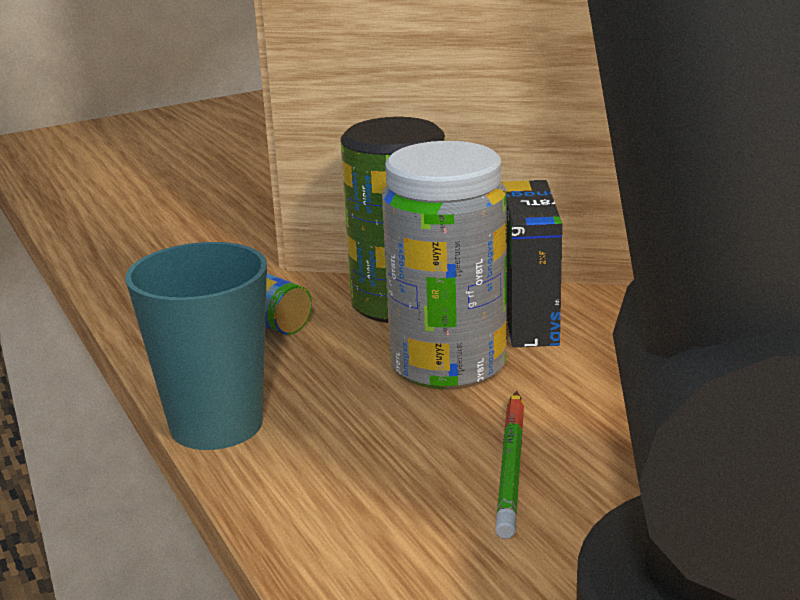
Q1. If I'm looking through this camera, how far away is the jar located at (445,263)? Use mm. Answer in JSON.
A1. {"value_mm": 642}

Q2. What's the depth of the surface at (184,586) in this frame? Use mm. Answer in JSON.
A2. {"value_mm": 1494}

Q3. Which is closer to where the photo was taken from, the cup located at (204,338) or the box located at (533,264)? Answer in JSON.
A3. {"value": "cup"}

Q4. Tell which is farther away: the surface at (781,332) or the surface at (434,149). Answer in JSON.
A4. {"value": "surface at (434,149)"}

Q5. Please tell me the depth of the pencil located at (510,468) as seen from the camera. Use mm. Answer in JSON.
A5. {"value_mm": 593}

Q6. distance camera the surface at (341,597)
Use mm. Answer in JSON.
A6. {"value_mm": 523}

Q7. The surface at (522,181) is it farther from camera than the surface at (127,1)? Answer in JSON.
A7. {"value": false}

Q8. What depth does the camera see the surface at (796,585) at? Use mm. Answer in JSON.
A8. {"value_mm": 409}

